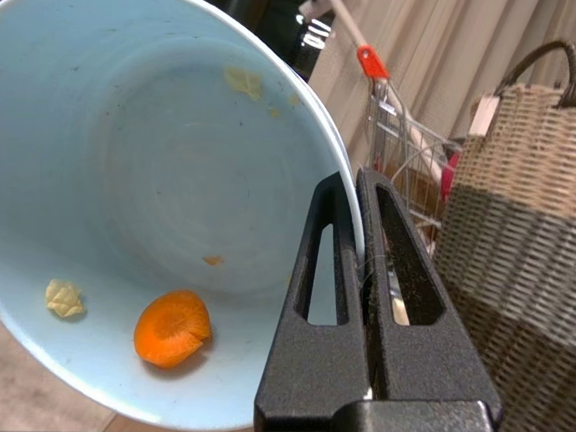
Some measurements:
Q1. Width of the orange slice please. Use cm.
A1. Around 3 centimeters.

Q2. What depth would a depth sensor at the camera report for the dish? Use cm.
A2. Around 16 centimeters.

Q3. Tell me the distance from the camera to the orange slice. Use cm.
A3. Around 15 centimeters.

